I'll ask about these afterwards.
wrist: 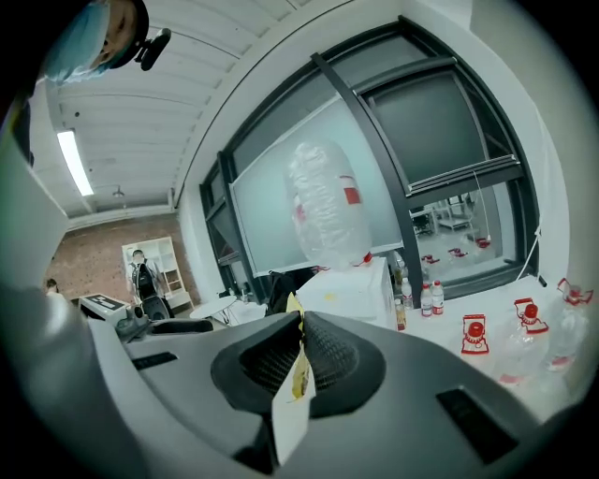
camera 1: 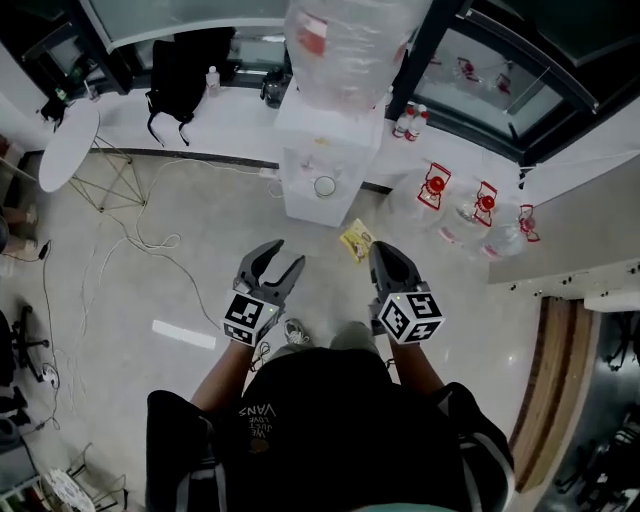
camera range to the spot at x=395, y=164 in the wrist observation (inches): 28
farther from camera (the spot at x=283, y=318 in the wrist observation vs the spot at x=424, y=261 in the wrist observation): spot at x=424, y=261 in the wrist observation
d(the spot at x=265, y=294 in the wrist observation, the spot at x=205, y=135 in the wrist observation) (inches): 93
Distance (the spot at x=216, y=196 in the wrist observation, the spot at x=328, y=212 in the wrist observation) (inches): 102
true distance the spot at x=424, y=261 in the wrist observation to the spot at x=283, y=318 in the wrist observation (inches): 60
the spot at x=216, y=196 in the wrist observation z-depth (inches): 90
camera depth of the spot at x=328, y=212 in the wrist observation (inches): 17
